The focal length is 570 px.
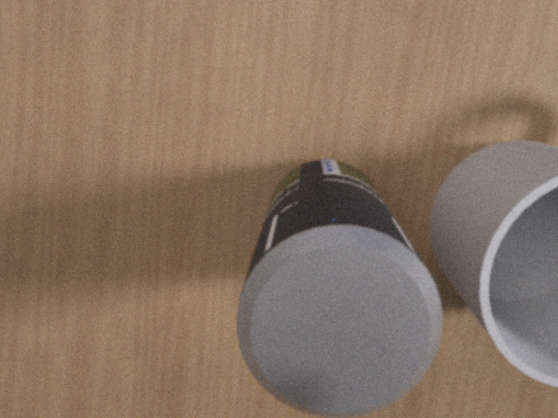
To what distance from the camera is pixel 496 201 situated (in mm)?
199

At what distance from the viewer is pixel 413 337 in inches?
5.55

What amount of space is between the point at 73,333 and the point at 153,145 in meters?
0.104

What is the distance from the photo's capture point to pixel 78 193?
10.88 inches

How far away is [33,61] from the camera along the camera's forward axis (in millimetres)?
264

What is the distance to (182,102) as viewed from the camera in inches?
10.42

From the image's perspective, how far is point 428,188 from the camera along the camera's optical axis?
0.877 feet

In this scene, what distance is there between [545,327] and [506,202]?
0.083 meters

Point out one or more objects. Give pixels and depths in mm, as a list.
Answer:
- can (336, 297): 140 mm

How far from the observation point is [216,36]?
25.8 centimetres

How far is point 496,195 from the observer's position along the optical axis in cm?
20.3

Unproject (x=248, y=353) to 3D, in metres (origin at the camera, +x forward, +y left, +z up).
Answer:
(0.146, 0.008, -0.037)

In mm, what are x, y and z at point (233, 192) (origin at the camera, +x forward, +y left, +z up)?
(272, 21, 8)
